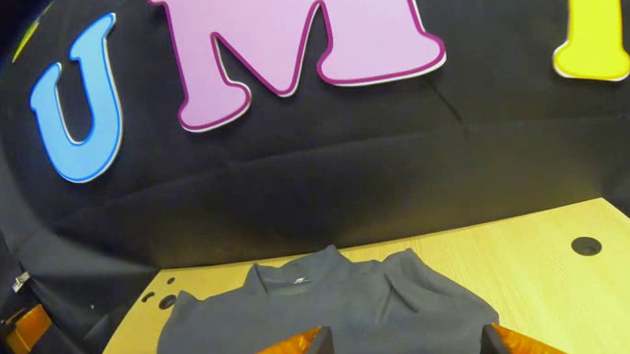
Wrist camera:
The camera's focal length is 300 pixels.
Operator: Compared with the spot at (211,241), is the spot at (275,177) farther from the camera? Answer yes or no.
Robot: no
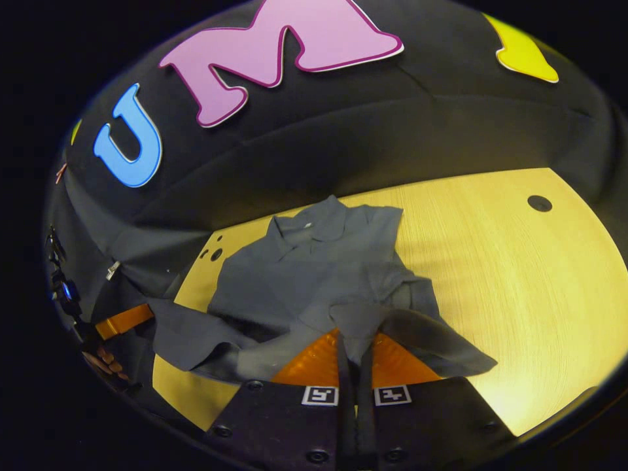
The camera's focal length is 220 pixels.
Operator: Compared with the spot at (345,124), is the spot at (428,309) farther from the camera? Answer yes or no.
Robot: no
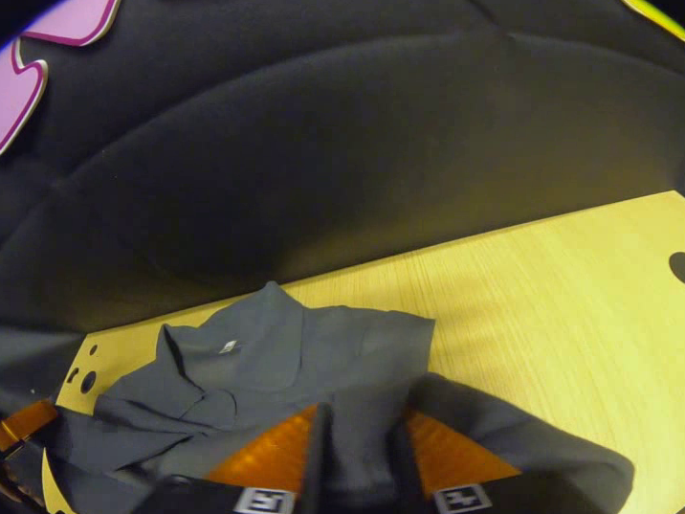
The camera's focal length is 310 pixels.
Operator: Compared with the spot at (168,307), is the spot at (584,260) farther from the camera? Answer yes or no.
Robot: no
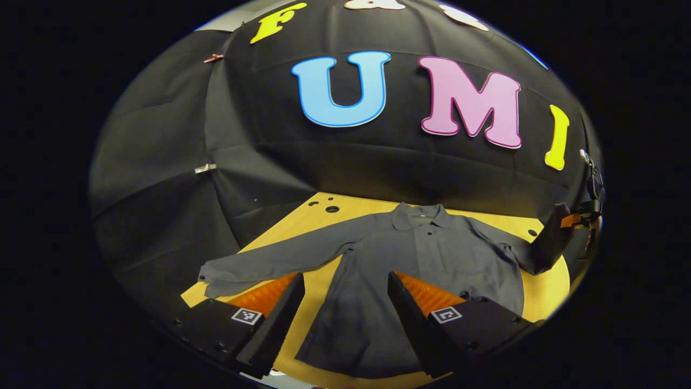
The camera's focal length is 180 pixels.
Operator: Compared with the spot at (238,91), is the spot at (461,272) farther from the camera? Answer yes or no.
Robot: no
